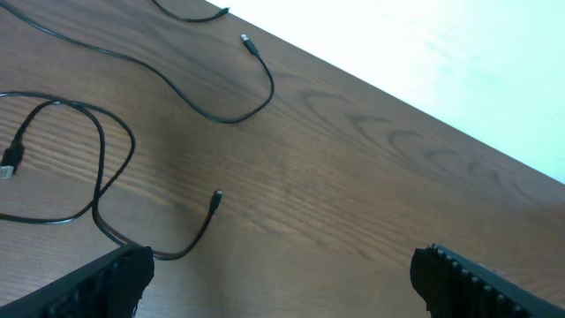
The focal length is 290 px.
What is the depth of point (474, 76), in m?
0.536
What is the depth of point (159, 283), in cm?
35.1
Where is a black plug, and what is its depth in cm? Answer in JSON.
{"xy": [12, 157], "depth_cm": 32.4}
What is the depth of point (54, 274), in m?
0.313
